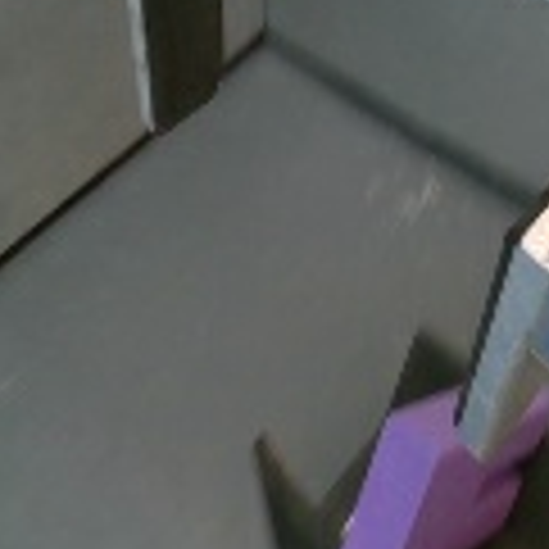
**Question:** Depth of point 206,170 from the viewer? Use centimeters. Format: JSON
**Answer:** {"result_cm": 48.8}

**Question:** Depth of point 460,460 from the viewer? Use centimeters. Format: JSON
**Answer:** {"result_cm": 23.7}

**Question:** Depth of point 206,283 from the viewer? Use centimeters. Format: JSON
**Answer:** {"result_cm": 42.9}

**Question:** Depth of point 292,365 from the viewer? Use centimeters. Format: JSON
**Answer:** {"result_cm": 38.7}

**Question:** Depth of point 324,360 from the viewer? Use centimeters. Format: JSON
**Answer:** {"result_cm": 38.5}

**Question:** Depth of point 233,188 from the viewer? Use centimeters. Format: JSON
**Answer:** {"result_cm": 47.4}

